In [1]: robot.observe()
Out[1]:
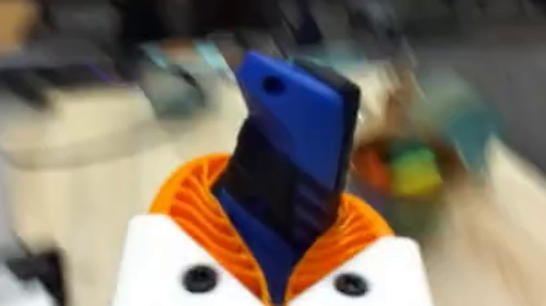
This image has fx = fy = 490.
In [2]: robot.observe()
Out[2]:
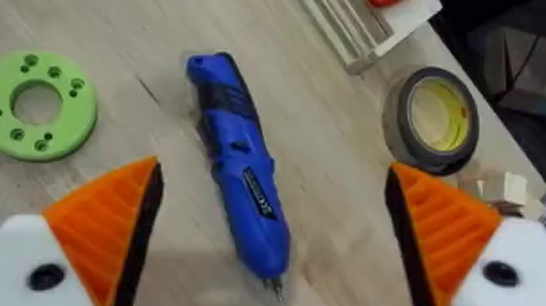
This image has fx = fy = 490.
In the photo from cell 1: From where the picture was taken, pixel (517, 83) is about 128 inches away.
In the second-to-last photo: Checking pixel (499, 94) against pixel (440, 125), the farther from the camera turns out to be pixel (499, 94).
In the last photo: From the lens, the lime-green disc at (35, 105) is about 16 inches away.
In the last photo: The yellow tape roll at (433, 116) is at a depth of 22 inches.
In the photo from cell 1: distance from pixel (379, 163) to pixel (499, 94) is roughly 111 inches
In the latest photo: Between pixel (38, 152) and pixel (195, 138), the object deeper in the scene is pixel (195, 138).
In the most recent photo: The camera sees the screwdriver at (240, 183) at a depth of 16 inches.
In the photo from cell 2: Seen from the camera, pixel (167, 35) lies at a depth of 18 inches.
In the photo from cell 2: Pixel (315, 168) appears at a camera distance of 19 inches.
